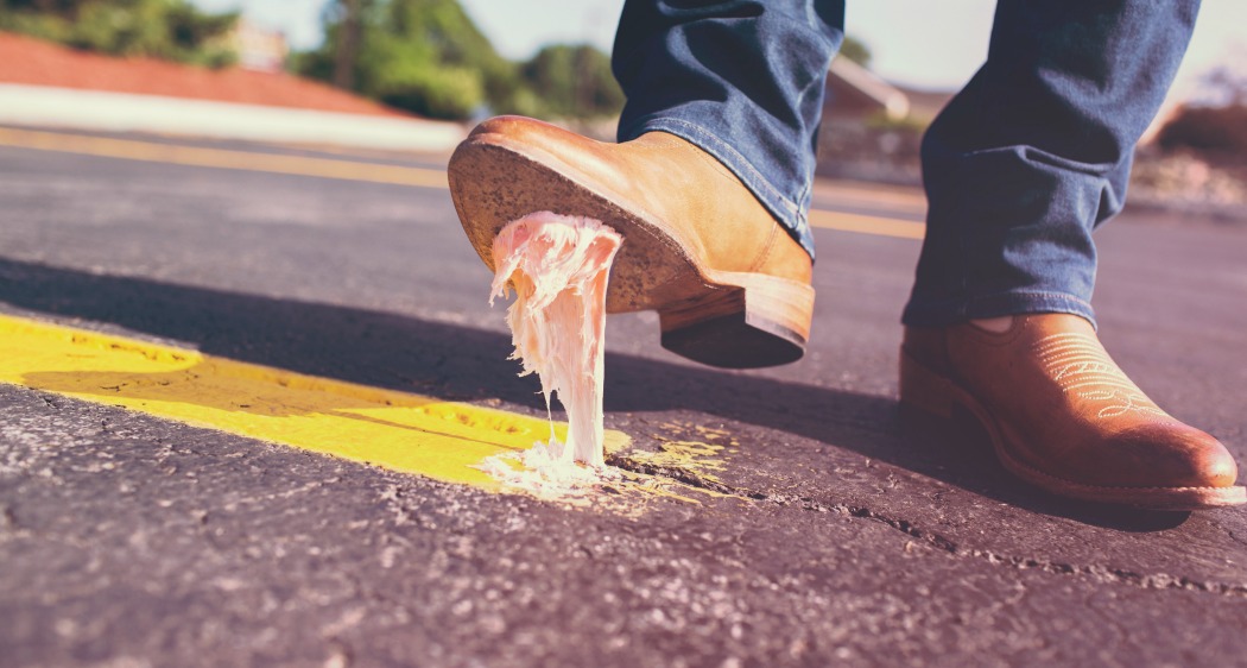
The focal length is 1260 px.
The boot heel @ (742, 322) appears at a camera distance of 79.1 centimeters.
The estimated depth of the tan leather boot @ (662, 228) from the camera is 70.8 centimeters.
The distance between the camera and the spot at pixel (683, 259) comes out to 72.9 centimeters.
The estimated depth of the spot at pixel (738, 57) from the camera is 83.1 centimeters.
